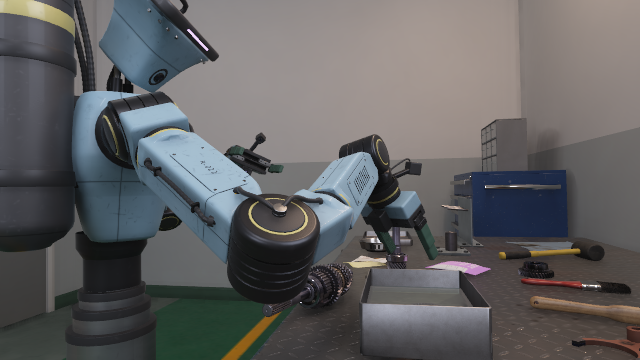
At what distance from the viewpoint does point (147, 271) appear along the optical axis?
10.939ft

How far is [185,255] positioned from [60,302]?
96.6 centimetres

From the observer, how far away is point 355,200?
545 mm

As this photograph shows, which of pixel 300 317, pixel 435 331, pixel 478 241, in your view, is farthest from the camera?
pixel 478 241

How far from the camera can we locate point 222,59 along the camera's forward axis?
3.239 metres

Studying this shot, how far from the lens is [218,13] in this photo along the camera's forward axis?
3253mm

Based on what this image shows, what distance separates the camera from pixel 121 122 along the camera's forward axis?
54.8 centimetres

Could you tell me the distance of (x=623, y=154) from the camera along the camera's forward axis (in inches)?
61.03

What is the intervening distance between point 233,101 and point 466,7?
191.4cm

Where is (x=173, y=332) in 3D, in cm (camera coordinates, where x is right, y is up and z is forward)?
(-92.3, -96.0, 247.8)

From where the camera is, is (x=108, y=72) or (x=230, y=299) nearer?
(x=230, y=299)

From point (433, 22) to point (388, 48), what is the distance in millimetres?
372

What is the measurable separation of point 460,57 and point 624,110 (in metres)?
1.491

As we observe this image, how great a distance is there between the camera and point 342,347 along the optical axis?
0.626 m

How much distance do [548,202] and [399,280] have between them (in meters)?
1.579

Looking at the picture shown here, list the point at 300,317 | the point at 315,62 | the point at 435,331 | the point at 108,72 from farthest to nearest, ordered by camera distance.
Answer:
the point at 108,72 → the point at 315,62 → the point at 300,317 → the point at 435,331

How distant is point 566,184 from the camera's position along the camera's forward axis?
6.641 feet

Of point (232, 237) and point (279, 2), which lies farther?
point (279, 2)

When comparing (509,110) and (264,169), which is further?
(509,110)

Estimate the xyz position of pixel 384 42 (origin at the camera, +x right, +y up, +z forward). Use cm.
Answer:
(49.0, 104.5, 298.9)

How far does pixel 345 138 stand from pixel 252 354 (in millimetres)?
1652

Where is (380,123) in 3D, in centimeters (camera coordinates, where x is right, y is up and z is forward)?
(45.9, 42.8, 298.4)

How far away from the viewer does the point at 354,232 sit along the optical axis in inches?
118.37
